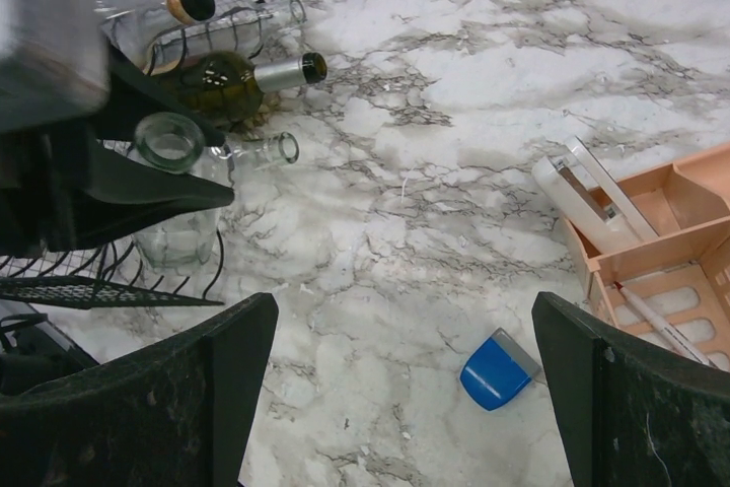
Which way does the small blue block near column 500, row 369 slide in the picture if it's pulled toward the bottle near column 220, row 85, right or left? left
If you cut out the small blue block near column 500, row 369 and the bottle near column 220, row 85 and pasted them in a row keeping their left-to-right order, which would be leftmost, the small blue block near column 500, row 369 or the bottle near column 220, row 85? the bottle
